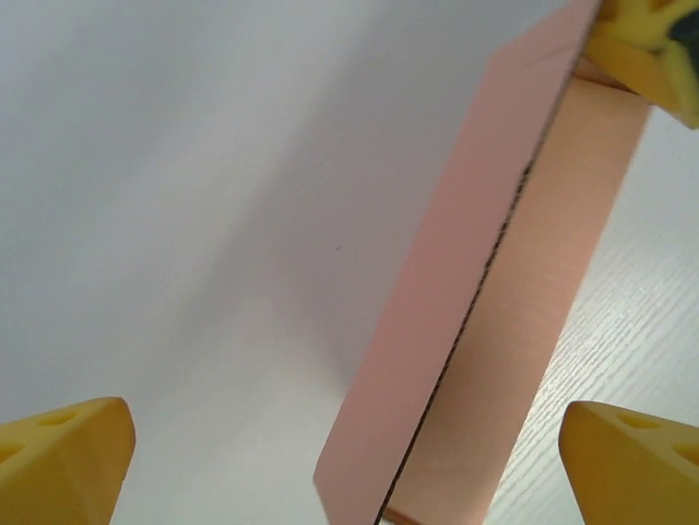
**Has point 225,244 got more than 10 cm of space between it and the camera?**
Yep.

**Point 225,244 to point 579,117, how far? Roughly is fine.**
18 cm.

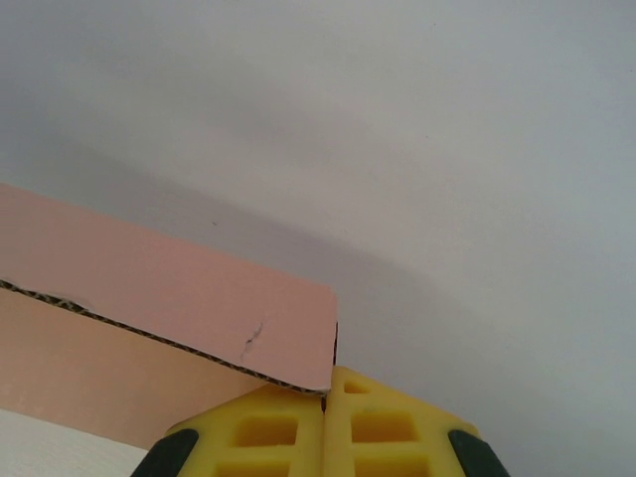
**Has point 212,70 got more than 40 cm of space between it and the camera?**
Nope.

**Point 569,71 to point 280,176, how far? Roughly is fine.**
25 cm.

